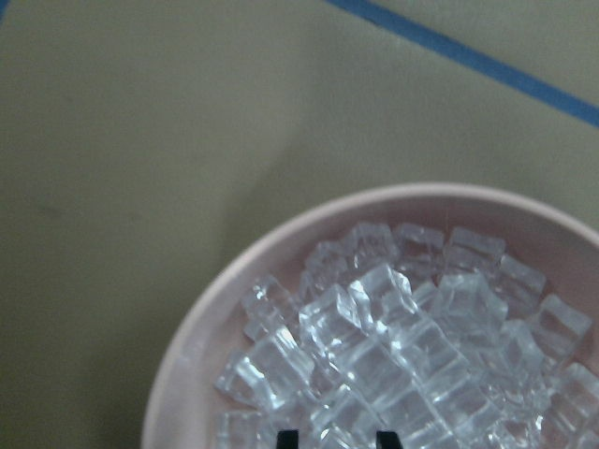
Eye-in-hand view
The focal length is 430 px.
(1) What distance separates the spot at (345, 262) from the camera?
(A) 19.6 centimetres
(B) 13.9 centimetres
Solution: (A) 19.6 centimetres
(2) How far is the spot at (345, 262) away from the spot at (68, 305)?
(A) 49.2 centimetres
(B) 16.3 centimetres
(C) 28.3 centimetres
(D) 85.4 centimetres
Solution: (B) 16.3 centimetres
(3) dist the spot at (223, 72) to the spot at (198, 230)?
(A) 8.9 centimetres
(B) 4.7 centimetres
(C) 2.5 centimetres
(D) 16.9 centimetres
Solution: (A) 8.9 centimetres
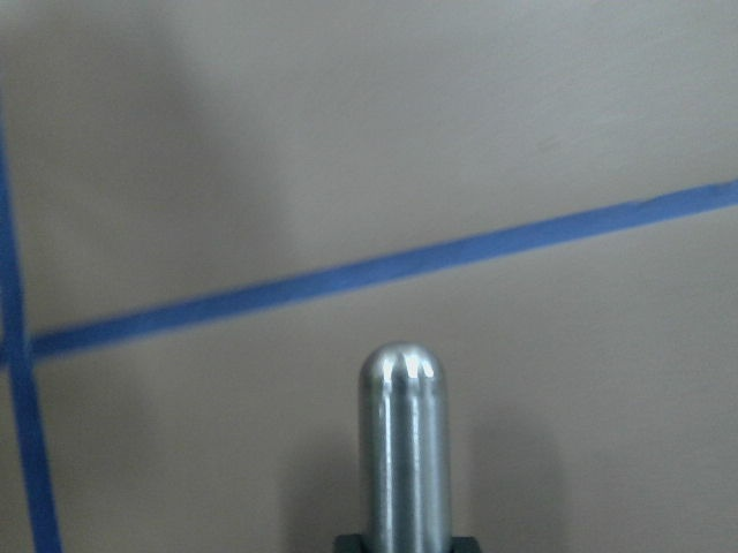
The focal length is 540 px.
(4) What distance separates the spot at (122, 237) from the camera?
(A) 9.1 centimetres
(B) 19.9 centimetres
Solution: (B) 19.9 centimetres
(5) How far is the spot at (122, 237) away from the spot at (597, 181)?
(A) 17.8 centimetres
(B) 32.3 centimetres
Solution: (A) 17.8 centimetres
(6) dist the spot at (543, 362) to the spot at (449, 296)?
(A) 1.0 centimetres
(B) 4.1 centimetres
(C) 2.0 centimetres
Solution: (B) 4.1 centimetres
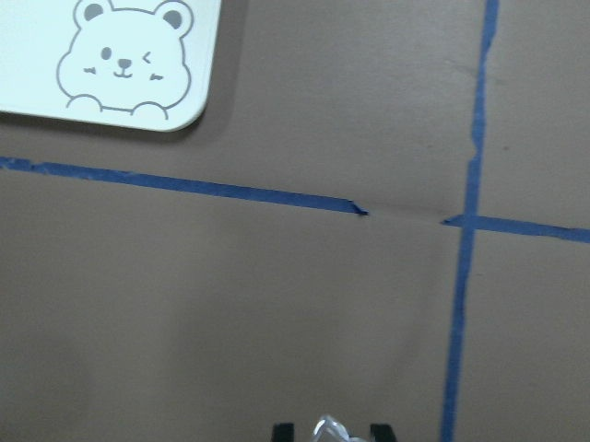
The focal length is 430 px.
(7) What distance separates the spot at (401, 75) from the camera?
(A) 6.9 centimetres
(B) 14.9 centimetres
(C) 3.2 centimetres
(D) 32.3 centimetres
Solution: (D) 32.3 centimetres
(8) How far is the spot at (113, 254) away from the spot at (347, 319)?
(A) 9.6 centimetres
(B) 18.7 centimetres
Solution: (B) 18.7 centimetres
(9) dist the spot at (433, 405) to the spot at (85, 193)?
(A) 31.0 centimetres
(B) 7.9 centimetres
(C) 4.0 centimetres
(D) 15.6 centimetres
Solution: (A) 31.0 centimetres
